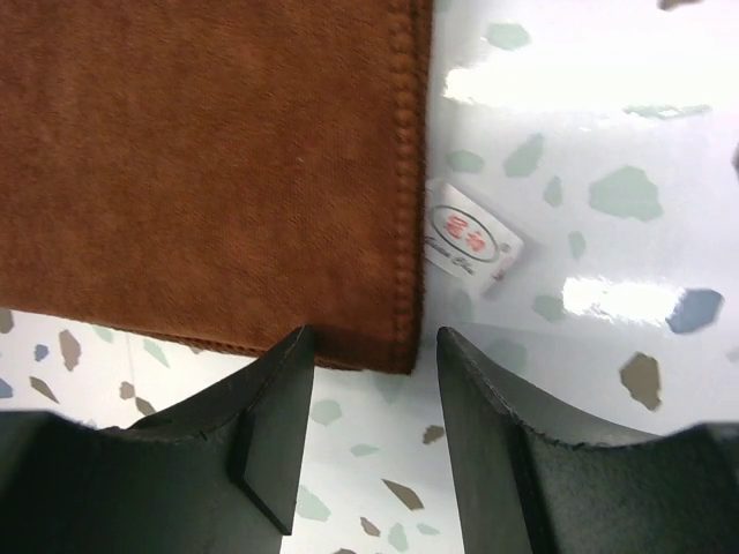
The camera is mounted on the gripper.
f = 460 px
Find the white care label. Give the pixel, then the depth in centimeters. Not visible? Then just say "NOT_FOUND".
[468, 240], 14.4 cm
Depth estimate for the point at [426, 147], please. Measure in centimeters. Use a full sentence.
From the lens, the point at [426, 147] is about 13.9 cm away.
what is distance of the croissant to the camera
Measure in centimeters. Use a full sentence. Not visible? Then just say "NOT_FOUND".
NOT_FOUND
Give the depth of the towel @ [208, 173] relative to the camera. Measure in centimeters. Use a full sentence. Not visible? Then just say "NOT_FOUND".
Looking through the camera, the towel @ [208, 173] is about 15.2 cm away.
